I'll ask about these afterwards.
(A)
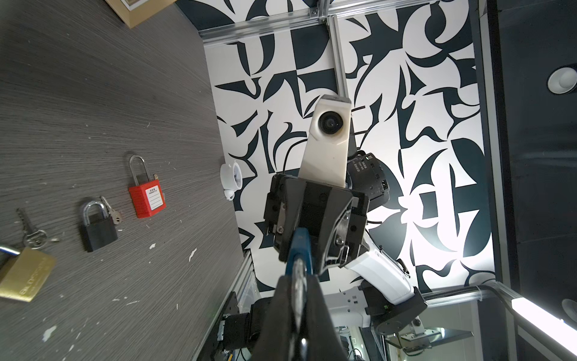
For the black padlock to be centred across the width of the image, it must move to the right.
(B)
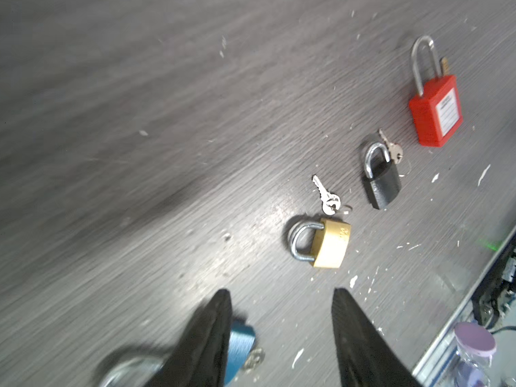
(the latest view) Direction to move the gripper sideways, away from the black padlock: left.
